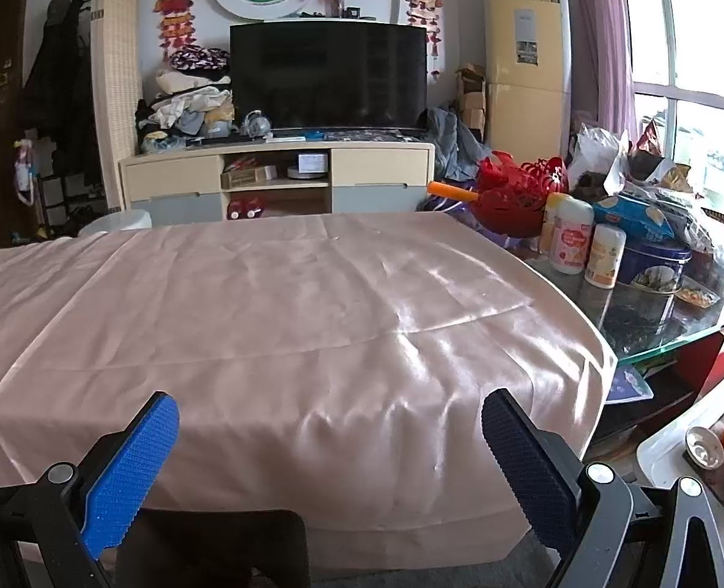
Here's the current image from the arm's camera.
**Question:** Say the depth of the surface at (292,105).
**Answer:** That's 1.795 m.

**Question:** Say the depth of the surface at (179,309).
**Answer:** That's 0.380 m.

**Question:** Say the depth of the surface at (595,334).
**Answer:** That's 0.337 m.

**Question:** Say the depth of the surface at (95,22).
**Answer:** That's 1.020 m.

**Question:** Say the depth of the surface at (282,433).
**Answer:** That's 0.251 m.

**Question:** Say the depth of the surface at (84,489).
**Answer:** That's 0.056 m.

